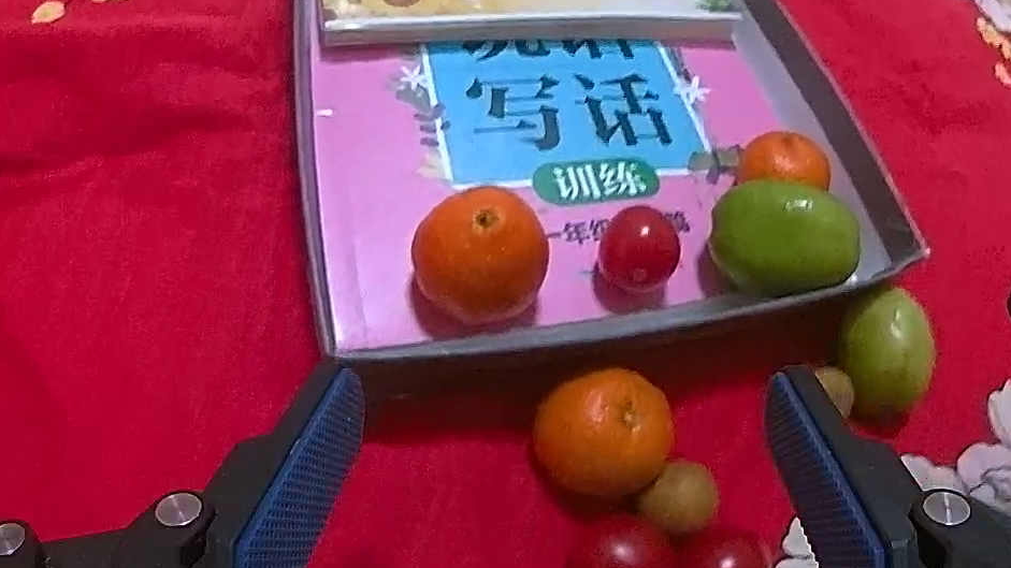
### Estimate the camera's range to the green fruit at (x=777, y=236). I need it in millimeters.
About 212 millimeters.

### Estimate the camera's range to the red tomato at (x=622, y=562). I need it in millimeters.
About 166 millimeters.

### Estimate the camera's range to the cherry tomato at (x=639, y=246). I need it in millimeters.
About 210 millimeters.

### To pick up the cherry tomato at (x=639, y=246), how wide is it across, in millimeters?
About 26 millimeters.

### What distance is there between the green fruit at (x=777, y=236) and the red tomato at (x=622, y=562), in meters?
About 0.11 meters.

